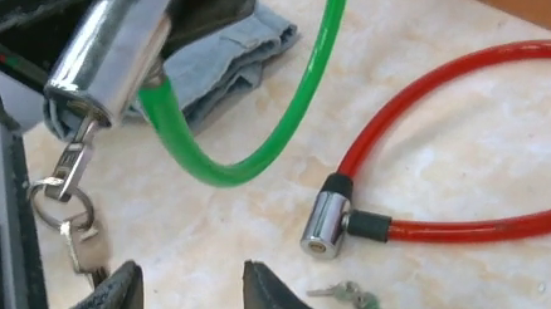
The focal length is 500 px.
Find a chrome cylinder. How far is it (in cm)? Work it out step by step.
Position in the image: (101, 69)
Opposite edges: (82, 22), (153, 64)
Size in the image = sqrt((153 - 82)^2 + (64 - 22)^2) = 82 px
Actual size ≈ 2.1 cm
Depth = focal length * actual size / size in the image = 500 * 2.1 / 82 = 12.8 cm
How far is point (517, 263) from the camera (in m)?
0.280
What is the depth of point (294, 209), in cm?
37.1
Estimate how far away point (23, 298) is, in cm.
43.2
